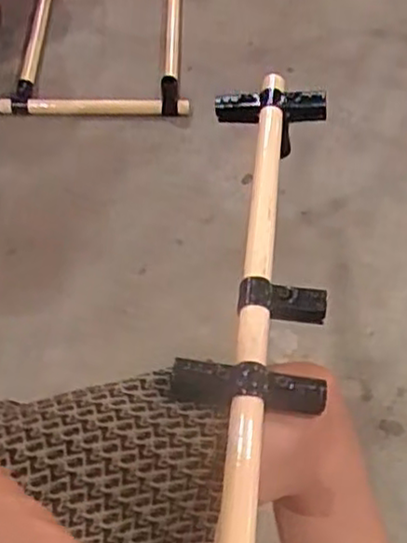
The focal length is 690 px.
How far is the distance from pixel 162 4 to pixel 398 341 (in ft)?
3.135

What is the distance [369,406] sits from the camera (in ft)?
3.455

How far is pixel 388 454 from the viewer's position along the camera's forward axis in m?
1.009

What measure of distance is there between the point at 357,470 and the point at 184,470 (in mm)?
183

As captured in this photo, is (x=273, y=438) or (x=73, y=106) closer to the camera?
(x=273, y=438)

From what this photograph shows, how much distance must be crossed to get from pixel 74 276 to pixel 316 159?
19.68 inches

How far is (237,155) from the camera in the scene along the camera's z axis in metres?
1.383

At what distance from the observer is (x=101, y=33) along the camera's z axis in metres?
1.663

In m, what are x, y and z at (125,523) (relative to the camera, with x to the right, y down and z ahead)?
(-0.058, 0.188, 0.516)

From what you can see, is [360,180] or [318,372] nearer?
[318,372]

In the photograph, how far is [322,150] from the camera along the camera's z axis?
1.335 metres

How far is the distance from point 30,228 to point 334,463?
0.820 m

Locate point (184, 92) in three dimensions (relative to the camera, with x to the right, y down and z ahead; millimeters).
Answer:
(-35, -364, 1447)

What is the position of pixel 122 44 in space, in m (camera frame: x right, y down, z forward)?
(-0.181, -0.516, 1.632)

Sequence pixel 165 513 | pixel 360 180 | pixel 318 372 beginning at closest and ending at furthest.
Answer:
pixel 165 513
pixel 318 372
pixel 360 180

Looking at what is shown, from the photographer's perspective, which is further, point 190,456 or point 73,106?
point 73,106

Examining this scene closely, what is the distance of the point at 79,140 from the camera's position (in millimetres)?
1374

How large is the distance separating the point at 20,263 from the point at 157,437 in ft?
2.450

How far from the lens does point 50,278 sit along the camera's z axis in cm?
122.2

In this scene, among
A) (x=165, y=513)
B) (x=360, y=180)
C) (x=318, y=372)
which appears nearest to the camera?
(x=165, y=513)

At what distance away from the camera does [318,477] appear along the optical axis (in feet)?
2.032

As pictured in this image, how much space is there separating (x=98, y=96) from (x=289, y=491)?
1.057 meters

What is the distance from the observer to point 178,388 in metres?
0.585
